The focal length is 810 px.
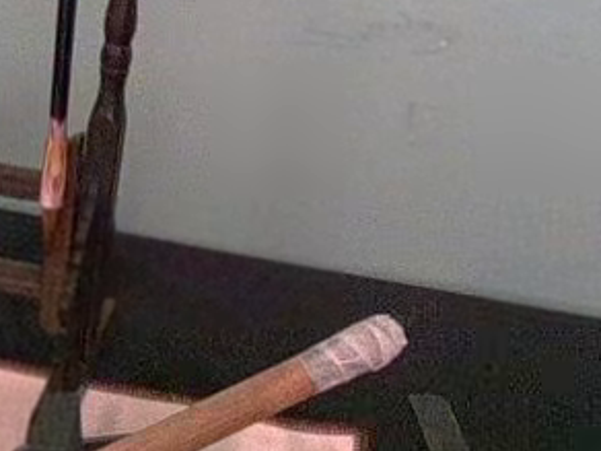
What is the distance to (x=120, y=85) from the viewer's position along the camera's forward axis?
0.310 meters

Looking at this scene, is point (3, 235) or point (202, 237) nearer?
point (3, 235)

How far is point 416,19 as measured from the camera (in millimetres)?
458

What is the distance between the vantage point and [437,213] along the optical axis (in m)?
0.512

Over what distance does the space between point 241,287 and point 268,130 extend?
0.095 m

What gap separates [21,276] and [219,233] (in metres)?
0.190

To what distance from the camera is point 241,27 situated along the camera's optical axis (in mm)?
462

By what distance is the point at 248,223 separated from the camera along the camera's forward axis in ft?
1.702

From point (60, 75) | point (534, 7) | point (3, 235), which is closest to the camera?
point (60, 75)

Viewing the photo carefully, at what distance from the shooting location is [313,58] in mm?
469

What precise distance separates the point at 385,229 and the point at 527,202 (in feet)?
0.282

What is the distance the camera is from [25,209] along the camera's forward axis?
0.514 m

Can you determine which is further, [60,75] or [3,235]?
[3,235]

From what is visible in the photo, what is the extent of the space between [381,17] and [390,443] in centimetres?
22.8

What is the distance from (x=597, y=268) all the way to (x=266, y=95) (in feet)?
0.763

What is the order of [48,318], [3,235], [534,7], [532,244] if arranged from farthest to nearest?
[532,244] → [3,235] → [534,7] → [48,318]

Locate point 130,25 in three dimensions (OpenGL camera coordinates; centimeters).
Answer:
(-6.5, 7.6, -30.0)

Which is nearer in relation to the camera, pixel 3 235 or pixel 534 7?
pixel 534 7

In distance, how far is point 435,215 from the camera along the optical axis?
513 mm

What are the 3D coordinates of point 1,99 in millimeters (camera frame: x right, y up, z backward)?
(-187, 78, -484)

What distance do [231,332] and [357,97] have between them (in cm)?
15.5

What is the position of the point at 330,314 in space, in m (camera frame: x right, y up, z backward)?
(0.016, -0.050, -0.477)

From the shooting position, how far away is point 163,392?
389 mm
